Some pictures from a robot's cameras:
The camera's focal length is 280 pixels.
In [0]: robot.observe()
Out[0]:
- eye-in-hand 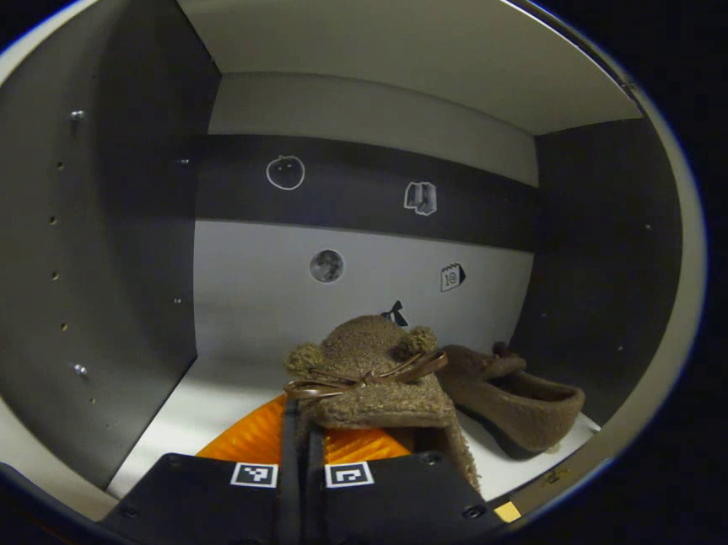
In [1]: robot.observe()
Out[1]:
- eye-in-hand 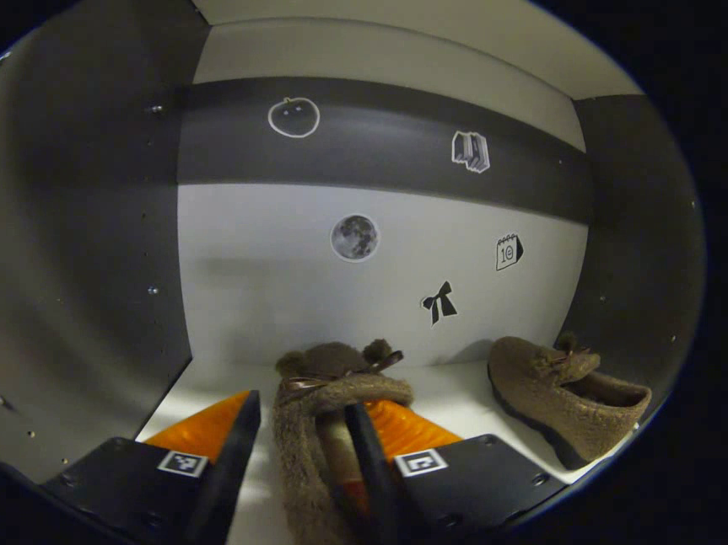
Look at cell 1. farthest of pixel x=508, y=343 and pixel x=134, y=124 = Pixel x=508, y=343
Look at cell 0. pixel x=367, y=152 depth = 0.296 m
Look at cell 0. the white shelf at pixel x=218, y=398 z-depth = 0.237 m
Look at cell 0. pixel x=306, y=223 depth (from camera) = 0.300 m
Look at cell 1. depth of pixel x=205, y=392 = 0.200 m
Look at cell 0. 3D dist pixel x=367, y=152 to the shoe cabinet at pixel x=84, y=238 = 0.299 m
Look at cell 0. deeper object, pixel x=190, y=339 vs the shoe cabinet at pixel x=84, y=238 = Pixel x=190, y=339
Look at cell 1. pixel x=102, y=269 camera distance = 0.102 m
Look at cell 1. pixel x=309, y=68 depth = 0.175 m
